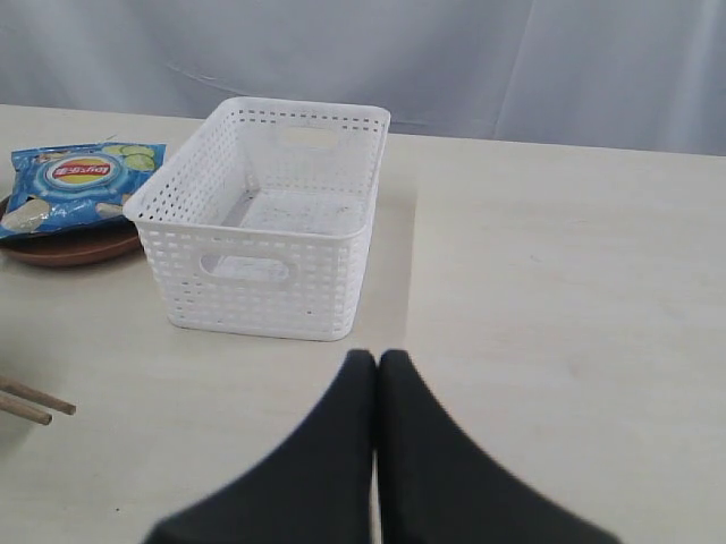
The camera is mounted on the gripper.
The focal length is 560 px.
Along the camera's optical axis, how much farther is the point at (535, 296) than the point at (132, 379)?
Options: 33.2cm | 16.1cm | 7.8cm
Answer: 7.8cm
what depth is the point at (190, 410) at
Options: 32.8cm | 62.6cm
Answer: 32.8cm
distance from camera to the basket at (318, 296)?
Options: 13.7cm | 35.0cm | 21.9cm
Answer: 35.0cm
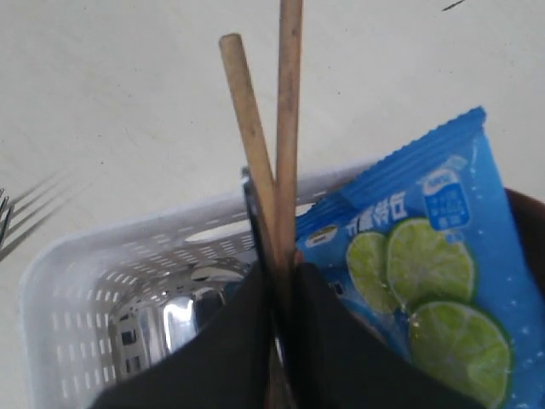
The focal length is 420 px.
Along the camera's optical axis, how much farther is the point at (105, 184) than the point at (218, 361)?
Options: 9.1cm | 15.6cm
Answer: 15.6cm
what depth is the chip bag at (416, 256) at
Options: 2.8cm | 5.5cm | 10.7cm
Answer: 10.7cm
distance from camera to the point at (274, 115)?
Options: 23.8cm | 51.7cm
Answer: 23.8cm
